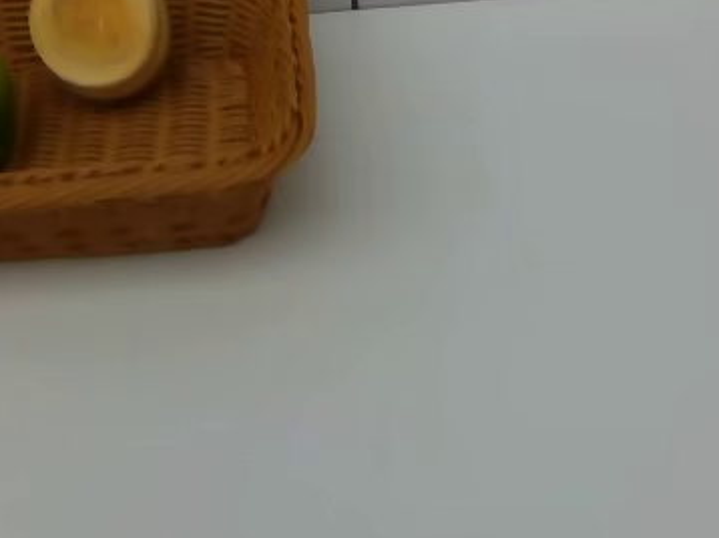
Operator: Depth reading at the spot at pixel (527, 398)? (in millimeters) Number only.
Robot: 480
Operator: Find the distance between the spot at pixel (89, 69) and the camera. (in millimeters) Number only.
Robot: 573
Operator: Q: distance between the tan basket at (268, 63) and the spot at pixel (659, 221)? (in millimeters) Number only.
Robot: 196
Operator: Guess how far the tan basket at (268, 63) is from the lens. (in millimeters) Number only.
Robot: 585
Operator: More than 1500 mm between the camera and the spot at pixel (661, 49)?
Robot: no
Operator: Need the closer of the spot at pixel (521, 474) and the spot at pixel (659, 221) to the camera.
Robot: spot at pixel (521, 474)
Operator: How far is the spot at pixel (661, 49) located from the spot at pixel (527, 398)? (in millimeters) Number only.
Robot: 250
